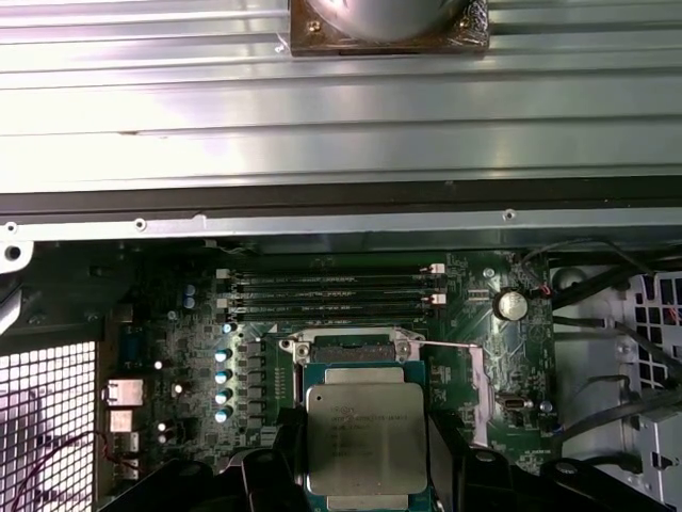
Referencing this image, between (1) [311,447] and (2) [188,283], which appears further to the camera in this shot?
(2) [188,283]

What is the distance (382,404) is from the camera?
15.2cm

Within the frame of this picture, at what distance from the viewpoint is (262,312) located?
0.988 feet

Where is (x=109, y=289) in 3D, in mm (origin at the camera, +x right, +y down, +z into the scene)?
(-135, 16, 243)

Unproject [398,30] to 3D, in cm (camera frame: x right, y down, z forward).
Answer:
(4.4, -17.9, 32.4)

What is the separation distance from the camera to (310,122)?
1.097 ft

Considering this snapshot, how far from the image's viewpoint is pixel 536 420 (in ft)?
0.954

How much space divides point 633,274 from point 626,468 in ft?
0.445

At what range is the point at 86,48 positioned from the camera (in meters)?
0.346

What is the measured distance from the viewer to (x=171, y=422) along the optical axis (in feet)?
0.956

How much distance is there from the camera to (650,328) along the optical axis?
11.31 inches

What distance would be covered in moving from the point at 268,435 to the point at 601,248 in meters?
0.278

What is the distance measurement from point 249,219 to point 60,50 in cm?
31.9

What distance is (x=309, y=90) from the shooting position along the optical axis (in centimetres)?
33.8

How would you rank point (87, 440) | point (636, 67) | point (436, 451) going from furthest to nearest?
1. point (636, 67)
2. point (87, 440)
3. point (436, 451)

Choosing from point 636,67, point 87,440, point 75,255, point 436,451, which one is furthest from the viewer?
point 636,67

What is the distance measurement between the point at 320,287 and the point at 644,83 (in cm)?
30.0

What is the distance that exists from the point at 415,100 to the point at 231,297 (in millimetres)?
208

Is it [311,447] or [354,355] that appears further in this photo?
[354,355]

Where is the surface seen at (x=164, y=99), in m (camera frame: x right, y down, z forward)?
(-0.143, -0.132, 0.340)

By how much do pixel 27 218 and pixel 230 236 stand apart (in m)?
0.079

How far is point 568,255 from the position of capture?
314 millimetres
